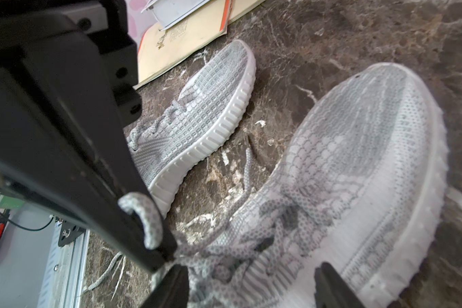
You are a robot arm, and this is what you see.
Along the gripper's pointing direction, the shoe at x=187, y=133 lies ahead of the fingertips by 15 cm.
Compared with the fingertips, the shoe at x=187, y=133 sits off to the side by 6 cm left.
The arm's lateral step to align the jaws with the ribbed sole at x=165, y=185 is 9 cm left.
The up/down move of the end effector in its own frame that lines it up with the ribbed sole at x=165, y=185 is 5 cm down.
